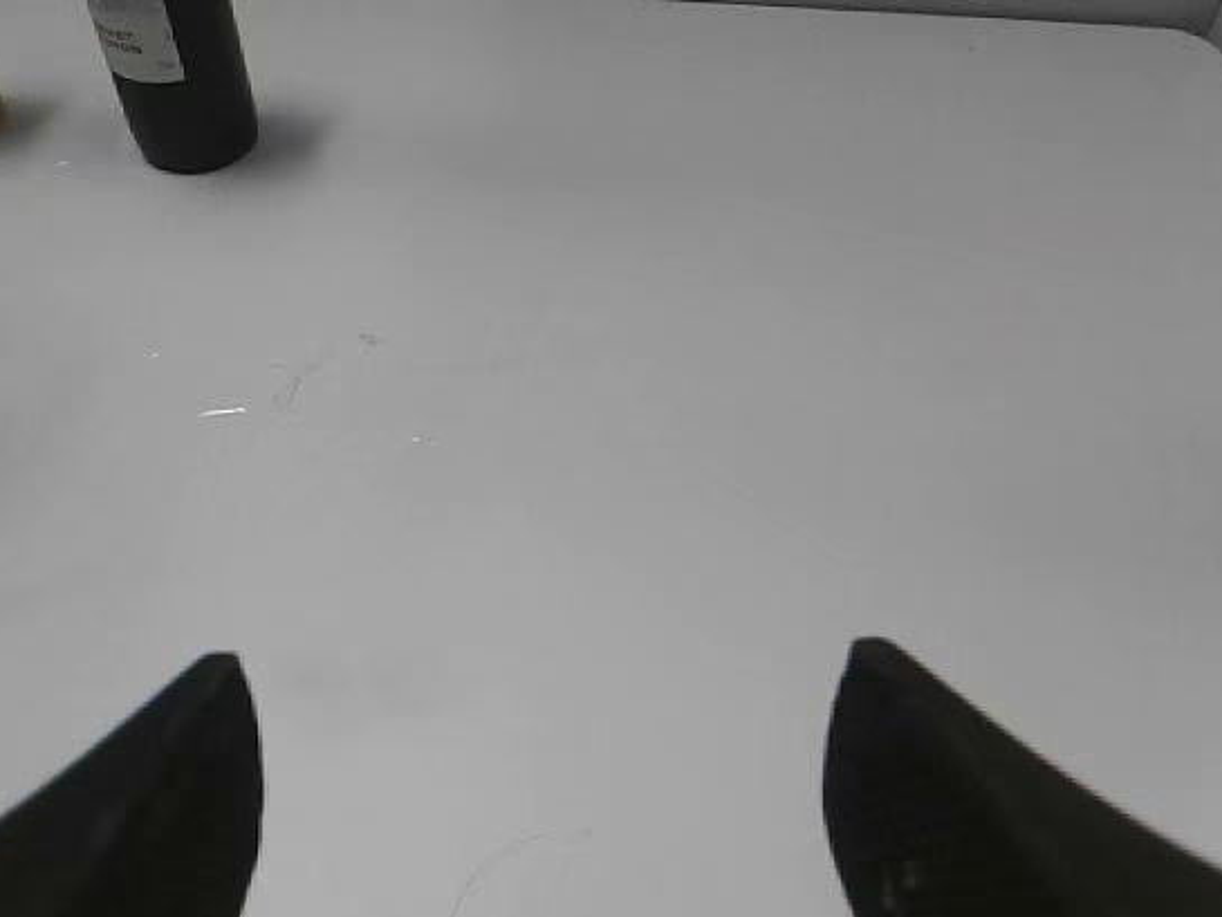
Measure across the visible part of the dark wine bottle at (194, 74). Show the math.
Physical size: about 5.7 cm
Edges: (119, 93), (243, 62)
Size in pixels = sqrt((243 - 119)^2 + (93 - 62)^2) = 128 px
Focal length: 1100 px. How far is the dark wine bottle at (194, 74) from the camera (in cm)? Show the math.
Distance = focal length * physical size / size in pixels = 1100 * 5.7 / 128 = 49.0 cm
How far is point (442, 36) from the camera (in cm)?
60.6
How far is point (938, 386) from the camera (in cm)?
43.6
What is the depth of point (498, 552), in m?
0.386
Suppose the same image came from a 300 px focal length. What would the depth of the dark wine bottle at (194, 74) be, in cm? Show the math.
Distance = focal length * physical size / size in pixels = 300 * 5.7 / 128 = 13.4 cm
